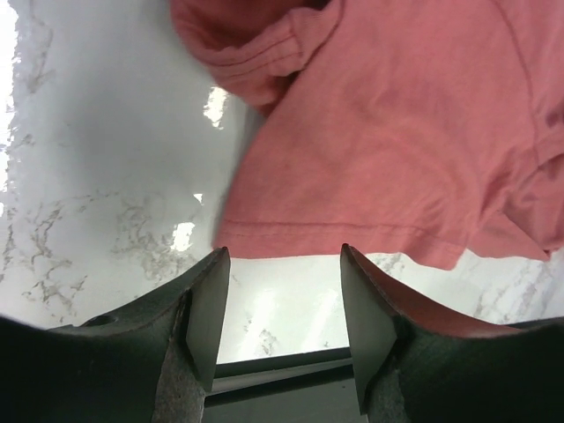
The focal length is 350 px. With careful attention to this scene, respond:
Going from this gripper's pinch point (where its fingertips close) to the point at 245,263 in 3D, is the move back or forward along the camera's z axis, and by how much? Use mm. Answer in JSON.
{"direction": "forward", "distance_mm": 38}

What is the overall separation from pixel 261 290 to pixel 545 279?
0.385 meters

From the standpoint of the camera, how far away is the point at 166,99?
0.436ft

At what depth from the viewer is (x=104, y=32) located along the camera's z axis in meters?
0.115

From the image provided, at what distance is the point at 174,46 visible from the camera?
126mm

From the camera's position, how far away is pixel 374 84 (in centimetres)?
15.8

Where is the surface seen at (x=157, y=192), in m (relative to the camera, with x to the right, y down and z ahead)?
(-0.056, -0.009, 0.148)

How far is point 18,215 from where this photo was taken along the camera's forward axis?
127mm

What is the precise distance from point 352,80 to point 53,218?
13.4 cm

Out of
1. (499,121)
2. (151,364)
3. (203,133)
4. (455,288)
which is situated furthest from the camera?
(455,288)

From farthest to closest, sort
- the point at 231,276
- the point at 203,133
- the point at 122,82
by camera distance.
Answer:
the point at 231,276 → the point at 203,133 → the point at 122,82

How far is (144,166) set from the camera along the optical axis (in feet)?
0.460

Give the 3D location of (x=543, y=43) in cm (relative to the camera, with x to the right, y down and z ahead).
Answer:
(14.6, -9.6, 19.5)

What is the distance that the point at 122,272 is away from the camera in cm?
15.6

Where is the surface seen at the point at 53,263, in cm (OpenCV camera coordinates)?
(-9.6, 2.1, 14.0)

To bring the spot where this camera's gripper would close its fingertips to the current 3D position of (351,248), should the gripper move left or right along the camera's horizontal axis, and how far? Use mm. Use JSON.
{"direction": "right", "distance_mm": 28}

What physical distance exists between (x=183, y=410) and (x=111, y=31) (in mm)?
120

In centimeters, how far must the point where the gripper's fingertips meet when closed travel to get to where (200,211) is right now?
4.5

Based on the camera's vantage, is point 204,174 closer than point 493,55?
Yes

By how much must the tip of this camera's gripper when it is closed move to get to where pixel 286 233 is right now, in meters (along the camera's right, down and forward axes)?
(0.001, -0.008, 0.038)

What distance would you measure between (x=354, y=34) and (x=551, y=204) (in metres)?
0.267

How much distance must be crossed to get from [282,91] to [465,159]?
132 mm

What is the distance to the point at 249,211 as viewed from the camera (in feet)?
0.561

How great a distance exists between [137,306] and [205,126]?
84 millimetres

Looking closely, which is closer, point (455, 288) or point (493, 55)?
point (493, 55)

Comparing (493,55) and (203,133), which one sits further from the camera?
(493,55)

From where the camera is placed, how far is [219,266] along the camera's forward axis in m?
0.126
